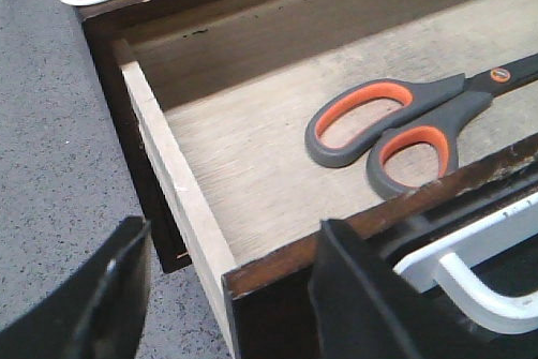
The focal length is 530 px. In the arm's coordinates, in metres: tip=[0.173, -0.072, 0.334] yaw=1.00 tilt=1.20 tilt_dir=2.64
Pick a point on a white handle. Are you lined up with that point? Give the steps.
White handle: pixel (505, 314)
Spot straight below the gripper: below the image
Gap right in the image ≈ 0.080 m
Gap up in the image ≈ 0.019 m
Image right, in the arm's axes = (cos(yaw), sin(yaw)) = (cos(1.00), sin(1.00)) = (0.540, 0.841)
Image up, in the arm's axes = (-sin(yaw), cos(yaw)) = (-0.841, 0.540)
Move = gap right · image right + gap up · image up = 0.080 · (0.540, 0.841) + 0.019 · (-0.841, 0.540) = (0.027, 0.078) m
Goal = tip + move = (0.173, -0.072) + (0.027, 0.078) = (0.200, 0.006) m
Length of the move = √(0.027² + 0.078²) = 0.083 m
Lined up (within 0.02 m)? 0.083 ≥ 0.02, so no
